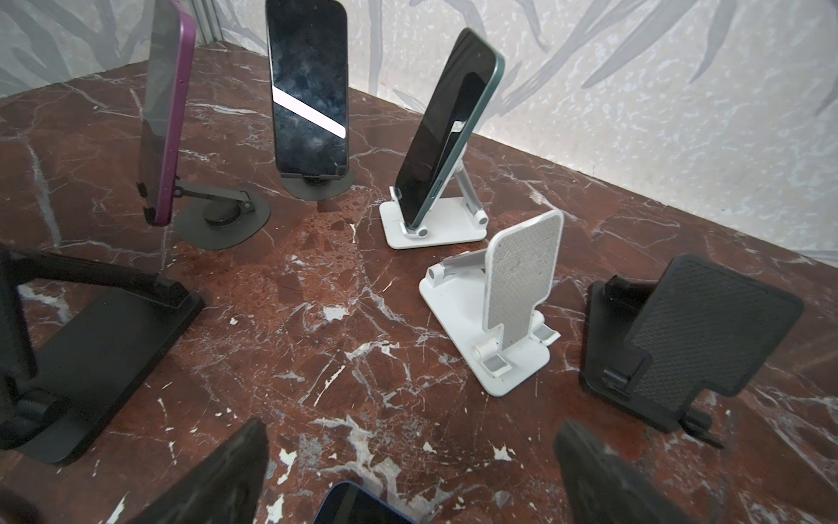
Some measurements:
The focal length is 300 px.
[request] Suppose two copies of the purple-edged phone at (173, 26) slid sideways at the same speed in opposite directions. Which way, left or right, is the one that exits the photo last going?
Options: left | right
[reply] right
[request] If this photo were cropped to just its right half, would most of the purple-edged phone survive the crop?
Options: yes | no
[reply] no
